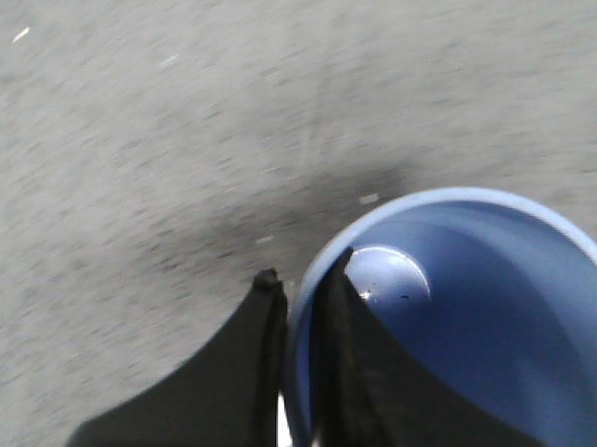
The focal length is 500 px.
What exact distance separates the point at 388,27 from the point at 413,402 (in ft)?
0.683

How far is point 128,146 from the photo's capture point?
238mm

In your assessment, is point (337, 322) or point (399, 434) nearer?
point (399, 434)

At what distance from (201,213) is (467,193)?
141 mm

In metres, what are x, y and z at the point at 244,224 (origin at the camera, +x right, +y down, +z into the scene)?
(-0.025, 0.000, 0.232)

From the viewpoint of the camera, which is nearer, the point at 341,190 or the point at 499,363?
the point at 499,363

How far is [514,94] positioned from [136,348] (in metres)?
0.209

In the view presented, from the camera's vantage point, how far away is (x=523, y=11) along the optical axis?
23.5 centimetres

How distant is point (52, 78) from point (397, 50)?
169 mm

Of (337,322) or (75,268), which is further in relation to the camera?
(75,268)

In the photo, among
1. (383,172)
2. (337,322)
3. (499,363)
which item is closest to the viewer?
(337,322)

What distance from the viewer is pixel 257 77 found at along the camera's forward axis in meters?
0.239

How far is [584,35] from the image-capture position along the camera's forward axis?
23.3 centimetres

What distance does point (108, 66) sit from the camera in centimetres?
24.3

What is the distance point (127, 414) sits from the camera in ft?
0.214

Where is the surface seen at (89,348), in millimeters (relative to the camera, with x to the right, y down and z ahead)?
(-93, 55, 229)

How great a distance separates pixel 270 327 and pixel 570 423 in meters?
0.085

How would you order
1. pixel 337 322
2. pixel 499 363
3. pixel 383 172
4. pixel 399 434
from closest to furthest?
pixel 399 434, pixel 337 322, pixel 499 363, pixel 383 172

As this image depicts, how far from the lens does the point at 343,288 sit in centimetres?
11.0

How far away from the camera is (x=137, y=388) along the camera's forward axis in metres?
0.227

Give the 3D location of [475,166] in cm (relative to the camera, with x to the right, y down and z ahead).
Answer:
(8.2, -2.6, 23.0)

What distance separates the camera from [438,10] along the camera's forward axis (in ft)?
0.779

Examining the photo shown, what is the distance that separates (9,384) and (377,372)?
0.693ft
